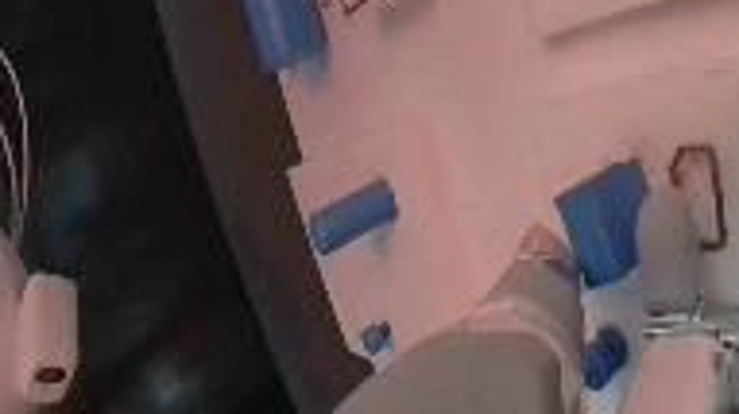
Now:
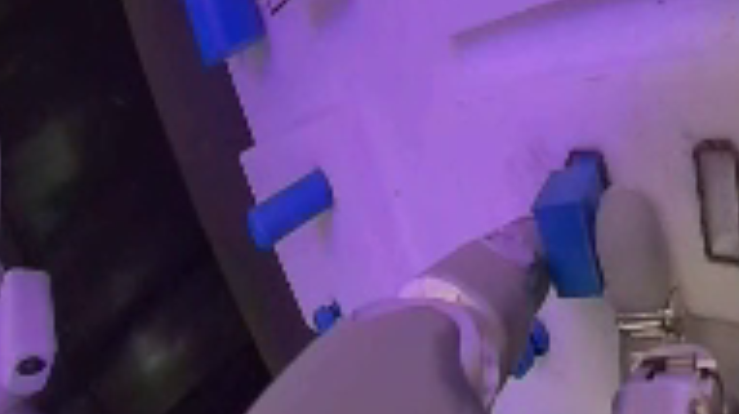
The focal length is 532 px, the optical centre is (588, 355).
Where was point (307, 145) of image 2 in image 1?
[368, 156]
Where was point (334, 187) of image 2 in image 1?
[397, 197]
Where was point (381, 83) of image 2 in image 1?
[459, 89]
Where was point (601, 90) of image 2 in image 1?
[719, 86]
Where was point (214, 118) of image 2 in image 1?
[259, 136]
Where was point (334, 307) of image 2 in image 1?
[384, 327]
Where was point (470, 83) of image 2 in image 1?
[564, 86]
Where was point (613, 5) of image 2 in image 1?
[729, 5]
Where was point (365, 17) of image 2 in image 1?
[447, 21]
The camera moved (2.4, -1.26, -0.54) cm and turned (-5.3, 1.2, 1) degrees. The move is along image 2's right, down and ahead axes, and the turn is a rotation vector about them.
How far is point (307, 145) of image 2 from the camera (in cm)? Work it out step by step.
Match in image 1: (368, 156)
Lens distortion: too large to triangulate
Depth by eye ≈ 21.1 cm
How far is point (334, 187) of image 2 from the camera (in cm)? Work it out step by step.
Match in image 1: (397, 197)
Lens distortion: too large to triangulate
Depth by eye ≈ 21.2 cm
